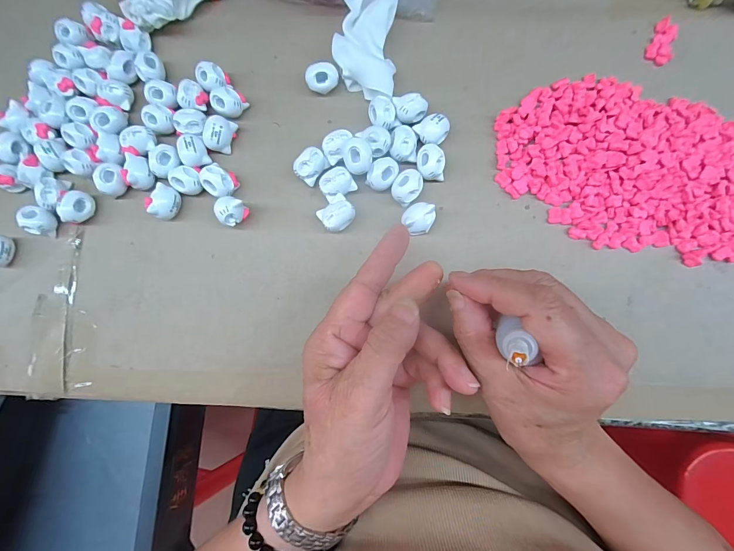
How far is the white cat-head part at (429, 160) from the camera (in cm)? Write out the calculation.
Opposite edges: (431, 143), (431, 180)
Physical span ≈ 2.8 cm
Span in the image = 180 - 143 = 37 px
Focal length ≈ 340 px
Depth = focal length * physical span / span in the image = 340 * 2.8 / 37 = 25.7 cm
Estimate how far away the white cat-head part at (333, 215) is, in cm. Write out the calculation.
Opposite edges: (326, 196), (350, 223)
Physical span ≈ 2.8 cm
Span in the image = sqrt((350 - 326)^2 + (223 - 196)^2) = 36 px
Depth = focal length * physical span / span in the image = 340 * 2.8 / 36 = 26.4 cm
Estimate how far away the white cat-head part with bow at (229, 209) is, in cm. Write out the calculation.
Opposite edges: (213, 211), (249, 211)
Physical span ≈ 2.7 cm
Span in the image = 249 - 213 = 36 px
Depth = focal length * physical span / span in the image = 340 * 2.7 / 36 = 25.5 cm
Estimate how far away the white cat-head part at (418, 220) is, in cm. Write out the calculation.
Opposite edges: (401, 218), (436, 218)
Physical span ≈ 2.6 cm
Span in the image = 436 - 401 = 35 px
Depth = focal length * physical span / span in the image = 340 * 2.6 / 35 = 25.3 cm
